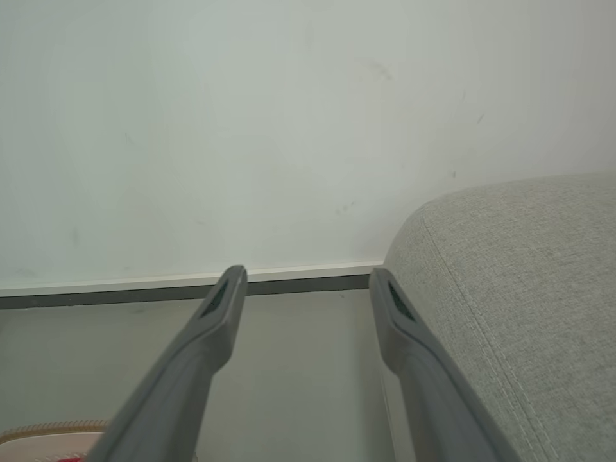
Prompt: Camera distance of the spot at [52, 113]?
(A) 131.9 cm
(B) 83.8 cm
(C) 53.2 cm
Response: (C) 53.2 cm

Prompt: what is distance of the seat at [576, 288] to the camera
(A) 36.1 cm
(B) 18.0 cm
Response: (B) 18.0 cm

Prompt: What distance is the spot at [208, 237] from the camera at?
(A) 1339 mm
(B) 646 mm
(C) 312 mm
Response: (B) 646 mm

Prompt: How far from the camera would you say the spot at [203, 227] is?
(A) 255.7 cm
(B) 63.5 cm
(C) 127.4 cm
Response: (B) 63.5 cm

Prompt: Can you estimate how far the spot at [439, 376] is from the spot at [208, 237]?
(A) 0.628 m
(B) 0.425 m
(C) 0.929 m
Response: (A) 0.628 m

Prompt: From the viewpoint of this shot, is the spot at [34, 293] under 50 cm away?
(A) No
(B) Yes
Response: (A) No

